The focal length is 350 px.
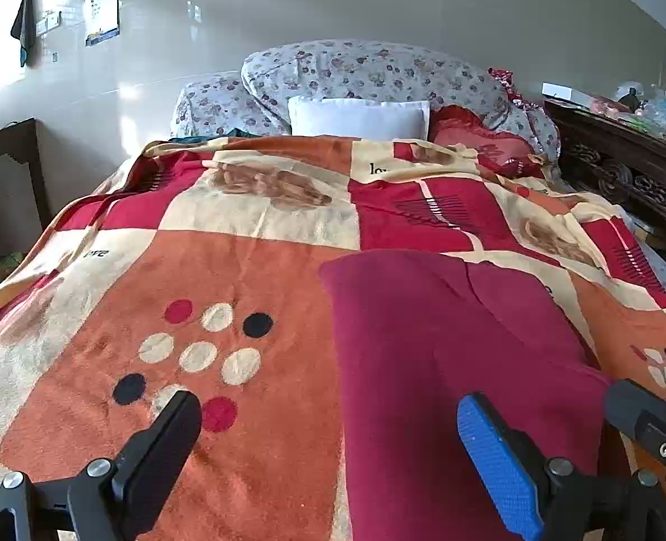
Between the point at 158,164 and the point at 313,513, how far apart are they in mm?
626

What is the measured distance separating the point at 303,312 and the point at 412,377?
0.16m

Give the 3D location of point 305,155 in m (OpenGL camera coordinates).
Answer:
(-0.052, 0.218, -0.627)

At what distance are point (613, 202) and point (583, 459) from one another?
125.2 cm

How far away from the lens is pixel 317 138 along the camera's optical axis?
65.3cm

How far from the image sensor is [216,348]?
27.9 centimetres

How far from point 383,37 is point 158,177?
1058 mm

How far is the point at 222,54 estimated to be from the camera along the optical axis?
1120mm

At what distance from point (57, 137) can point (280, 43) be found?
1.15 metres

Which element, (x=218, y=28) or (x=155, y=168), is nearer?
(x=155, y=168)

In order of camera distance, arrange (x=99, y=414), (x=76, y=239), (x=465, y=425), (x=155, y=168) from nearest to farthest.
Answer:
(x=465, y=425) < (x=99, y=414) < (x=76, y=239) < (x=155, y=168)

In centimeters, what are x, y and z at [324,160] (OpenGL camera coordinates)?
(-1.5, 20.9, -62.9)

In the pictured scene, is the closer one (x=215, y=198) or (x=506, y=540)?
(x=506, y=540)

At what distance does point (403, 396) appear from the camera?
6.86 inches

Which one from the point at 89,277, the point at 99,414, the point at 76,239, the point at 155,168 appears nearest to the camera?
the point at 99,414

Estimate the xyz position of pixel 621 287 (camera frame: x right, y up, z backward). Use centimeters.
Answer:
(47.2, -1.5, -41.7)

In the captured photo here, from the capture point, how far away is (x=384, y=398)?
6.87 inches

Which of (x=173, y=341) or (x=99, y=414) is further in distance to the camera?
(x=173, y=341)

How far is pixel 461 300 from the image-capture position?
9.17 inches

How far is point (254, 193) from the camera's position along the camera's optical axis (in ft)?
1.51

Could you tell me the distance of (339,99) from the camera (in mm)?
932

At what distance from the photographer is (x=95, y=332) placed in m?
0.27

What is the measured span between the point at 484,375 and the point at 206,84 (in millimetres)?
1125
